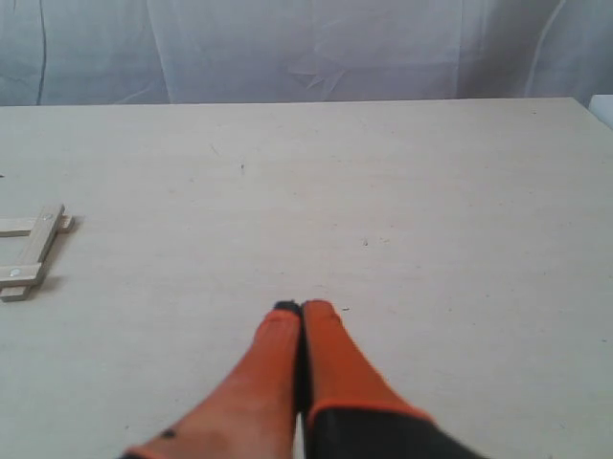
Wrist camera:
Give me the range from the camera to pixel [92, 325]. Answer in a sentence.
Answer:
It's roughly 34.6 cm from the lens.
Along the viewing direction, how far away is pixel [81, 390]? Tell me briefly.
Answer:
Depth: 30.2 cm.
What's the z-distance of pixel [240, 86] from the camera? Tell me briefly.
Answer:
78.1 cm or so.
Say which is more distant from the camera: pixel [387, 316] or pixel [170, 163]. Answer in a sentence.
Answer:
Pixel [170, 163] is more distant.
